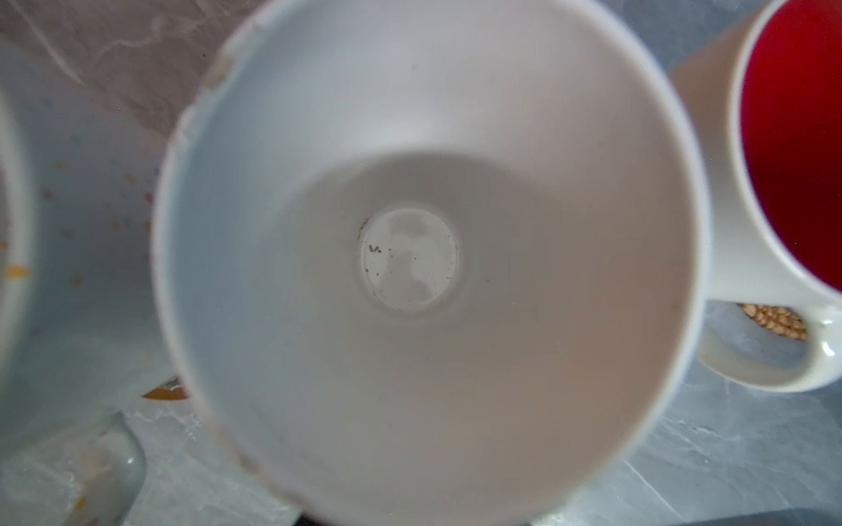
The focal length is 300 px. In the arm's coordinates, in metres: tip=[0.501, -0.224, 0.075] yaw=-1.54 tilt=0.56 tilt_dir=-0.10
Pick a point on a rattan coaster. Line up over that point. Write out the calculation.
Rattan coaster: at (761, 313)
Going straight down, the gripper lands at: (399, 374)
Gap right in the image ≈ 0.199 m
Gap up in the image ≈ 0.028 m
Image right, in the arm's axes = (cos(yaw), sin(yaw)) = (cos(-1.54), sin(-1.54)) = (0.031, -1.000)
Image up, in the arm's axes = (-sin(yaw), cos(yaw)) = (1.000, 0.031)
Move = gap right · image right + gap up · image up = 0.199 · (0.031, -1.000) + 0.028 · (1.000, 0.031) = (0.034, -0.198) m
Goal = tip + move = (0.501, -0.224) + (0.034, -0.198) = (0.535, -0.422) m
Distance to move = √(0.034² + (-0.198)²) = 0.201 m
Lined up already (within 0.02 m)? 0.201 ≥ 0.02, so no
